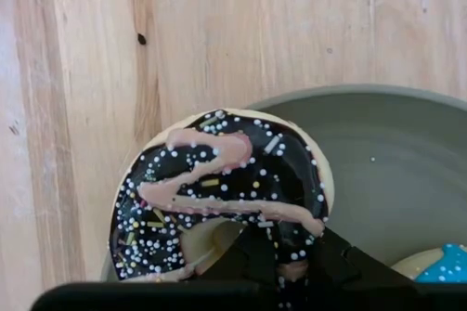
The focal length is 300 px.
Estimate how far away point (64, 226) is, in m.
0.145
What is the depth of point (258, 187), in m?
0.081
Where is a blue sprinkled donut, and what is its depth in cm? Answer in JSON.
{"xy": [460, 265], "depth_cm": 10.5}
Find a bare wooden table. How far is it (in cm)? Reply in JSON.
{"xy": [46, 121], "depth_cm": 14.0}
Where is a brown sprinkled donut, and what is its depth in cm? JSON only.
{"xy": [223, 189], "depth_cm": 8.2}
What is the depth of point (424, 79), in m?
0.117
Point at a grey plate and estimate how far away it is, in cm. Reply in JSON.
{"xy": [419, 167], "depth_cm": 11.7}
